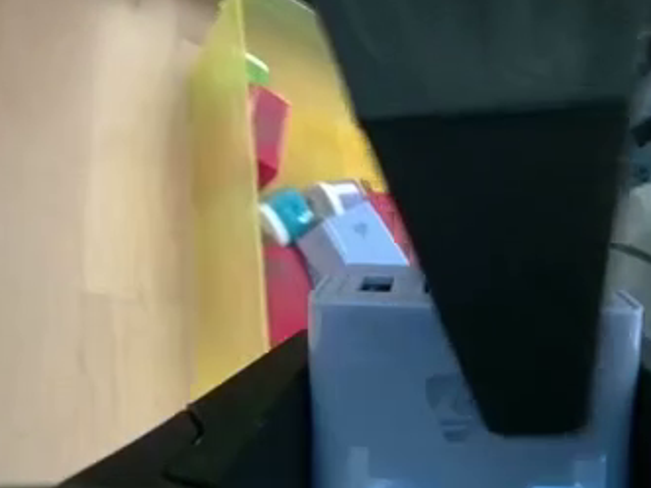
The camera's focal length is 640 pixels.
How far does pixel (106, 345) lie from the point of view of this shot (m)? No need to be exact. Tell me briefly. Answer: Close to 0.29 m.
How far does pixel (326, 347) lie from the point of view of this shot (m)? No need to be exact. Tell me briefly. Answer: Close to 0.09 m.
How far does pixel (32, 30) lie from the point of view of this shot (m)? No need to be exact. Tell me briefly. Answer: Close to 0.34 m.
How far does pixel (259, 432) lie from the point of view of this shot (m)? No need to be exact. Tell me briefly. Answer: Close to 0.07 m.
